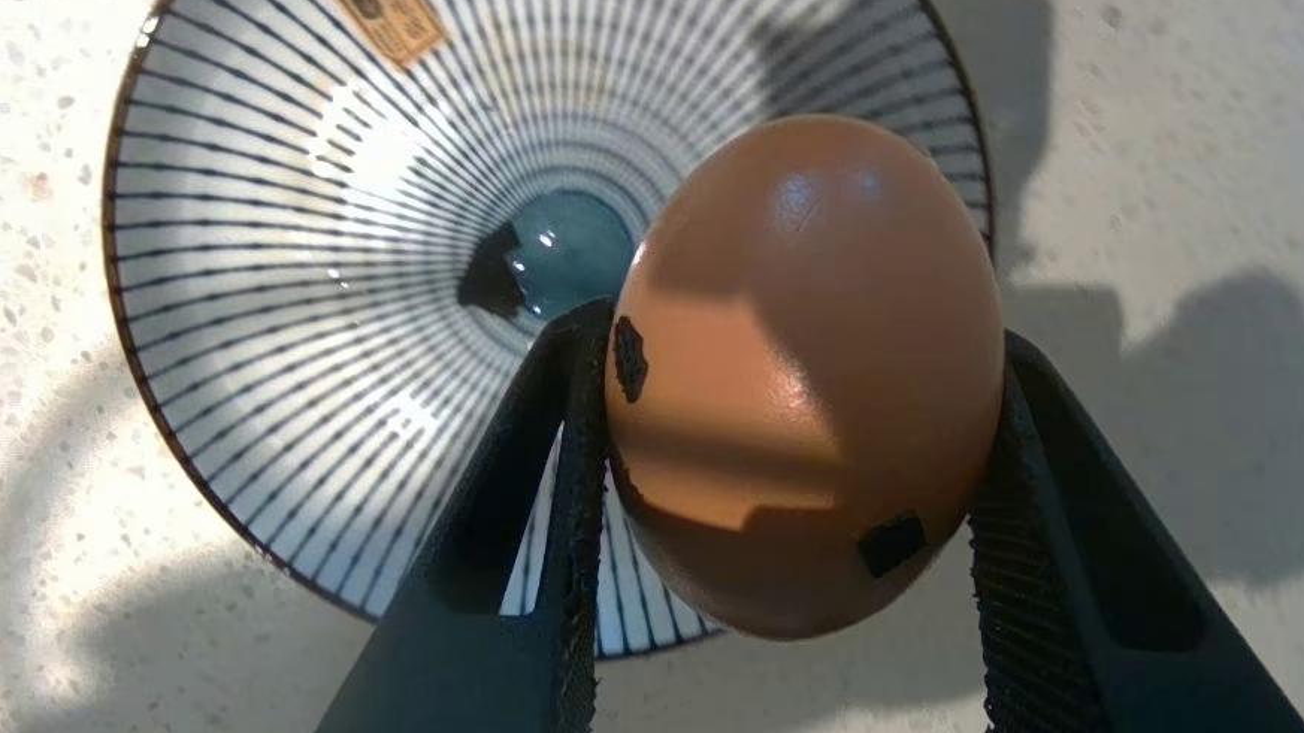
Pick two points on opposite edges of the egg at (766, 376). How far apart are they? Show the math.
Real size: about 3.9 cm
Endpoints: (607, 376), (1003, 376)
Size in the image = 1003 - 607 = 396 px
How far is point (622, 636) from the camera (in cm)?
22.5
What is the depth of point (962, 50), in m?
0.230
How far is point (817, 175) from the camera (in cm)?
8.8
